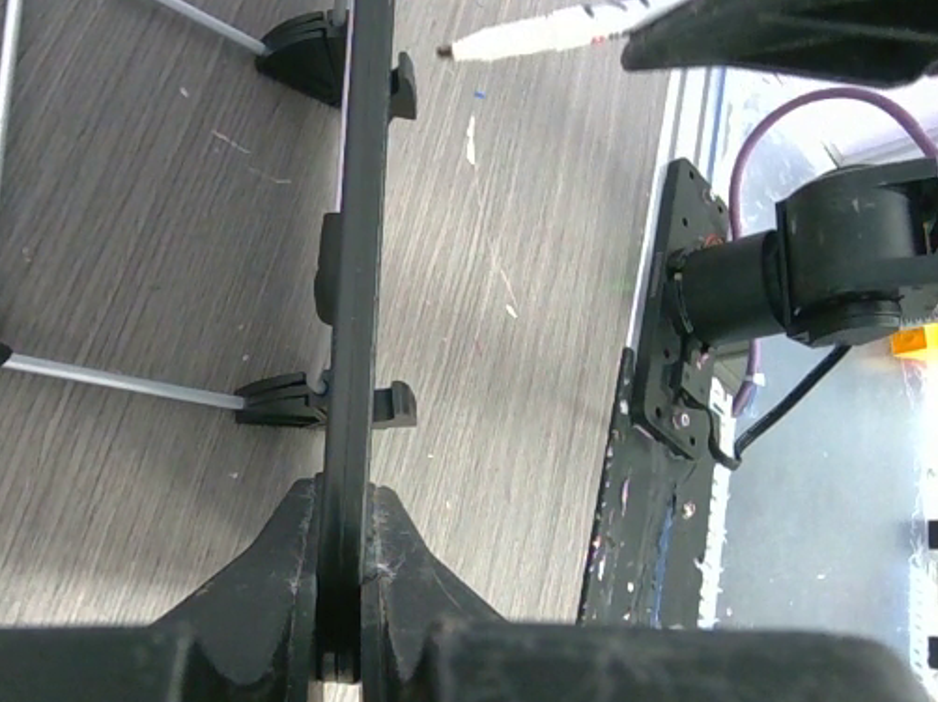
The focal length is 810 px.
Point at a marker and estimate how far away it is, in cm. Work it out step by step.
Position in the image: (585, 25)
Endpoints: (440, 55), (678, 6)
Apparent size = √((678 − 440)² + (55 − 6)²) = 243 px
Physical size ≈ 6.6 cm
Depth = focal length × physical size / apparent size = 810 × 6.6 / 243 = 22.0 cm
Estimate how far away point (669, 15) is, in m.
0.217
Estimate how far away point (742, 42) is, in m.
0.219
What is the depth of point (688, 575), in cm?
48.4
